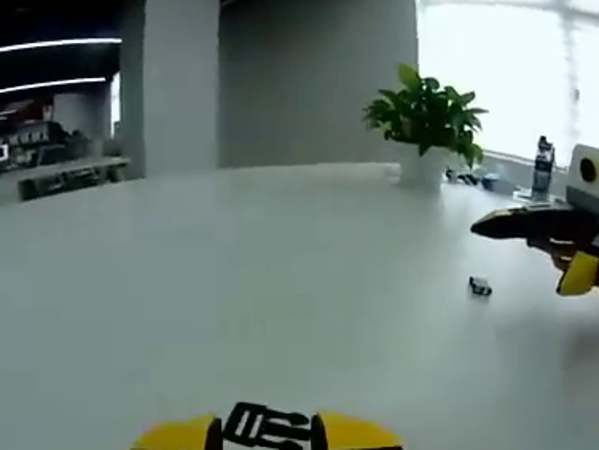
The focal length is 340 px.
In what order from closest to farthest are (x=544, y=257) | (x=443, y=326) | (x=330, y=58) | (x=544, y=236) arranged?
(x=443, y=326), (x=544, y=236), (x=544, y=257), (x=330, y=58)

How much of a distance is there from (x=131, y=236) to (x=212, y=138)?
335.9 cm

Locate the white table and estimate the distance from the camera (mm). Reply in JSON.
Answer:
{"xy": [209, 291], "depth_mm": 273}

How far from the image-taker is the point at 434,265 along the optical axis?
35.4 cm

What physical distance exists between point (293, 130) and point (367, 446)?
3289 mm

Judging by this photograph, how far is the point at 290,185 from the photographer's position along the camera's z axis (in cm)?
79.4

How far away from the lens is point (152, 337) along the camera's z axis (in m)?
0.202

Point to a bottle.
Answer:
(545, 163)

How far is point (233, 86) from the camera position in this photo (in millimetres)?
3669

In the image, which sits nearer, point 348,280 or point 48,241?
point 348,280

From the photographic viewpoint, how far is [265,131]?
3482 millimetres

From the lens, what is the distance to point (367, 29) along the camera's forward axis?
247.4 cm

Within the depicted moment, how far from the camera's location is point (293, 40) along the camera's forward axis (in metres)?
2.984

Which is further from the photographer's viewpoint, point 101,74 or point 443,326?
point 101,74

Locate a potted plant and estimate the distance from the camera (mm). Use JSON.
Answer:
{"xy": [429, 114], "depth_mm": 900}

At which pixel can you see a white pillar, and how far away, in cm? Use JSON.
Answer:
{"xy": [169, 67], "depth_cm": 295.8}

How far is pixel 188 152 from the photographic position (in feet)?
11.040

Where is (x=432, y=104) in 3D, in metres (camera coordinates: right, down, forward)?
(0.397, -0.357, 0.899)

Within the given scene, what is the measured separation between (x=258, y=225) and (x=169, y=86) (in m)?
3.161

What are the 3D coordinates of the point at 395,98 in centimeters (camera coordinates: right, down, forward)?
(30.3, -39.2, 96.4)

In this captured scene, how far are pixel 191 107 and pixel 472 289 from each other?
3.472 meters
